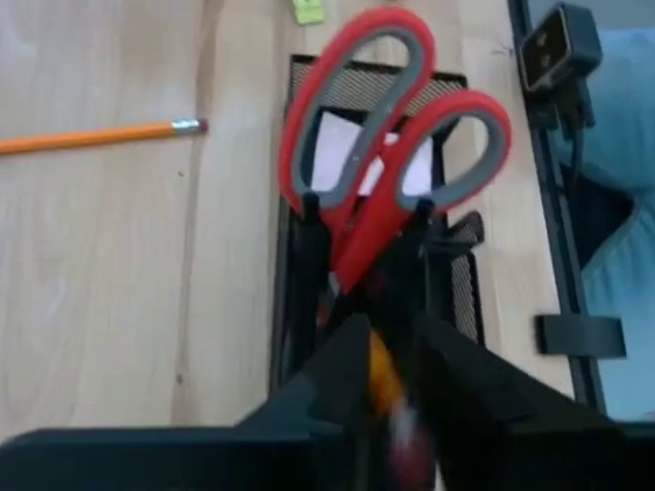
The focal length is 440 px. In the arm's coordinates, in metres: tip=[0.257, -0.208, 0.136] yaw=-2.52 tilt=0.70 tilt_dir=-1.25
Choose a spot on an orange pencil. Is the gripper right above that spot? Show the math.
Orange pencil: at (183, 127)
Spot straight below the gripper: (302, 363)
Gap right in the picture ≈ -0.077 m
Gap up in the picture ≈ 0.138 m
Picture right, in the arm's axes = (cos(yaw), sin(yaw)) = (cos(-2.52), sin(-2.52)) = (-0.813, -0.582)
Picture up, in the arm's axes = (-sin(yaw), cos(yaw)) = (0.582, -0.813)
Move = gap right * picture right + gap up * picture up = -0.077 * (-0.813, -0.582) + 0.138 * (0.582, -0.813) = (0.143, -0.067) m
Goal = tip + move = (0.257, -0.208) + (0.143, -0.067) = (0.400, -0.275) m
Distance to move = sqrt(0.143^2 + (-0.067)^2) = 0.158 m
Lined up (within 0.02 m)? 0.158 >= 0.02, so no
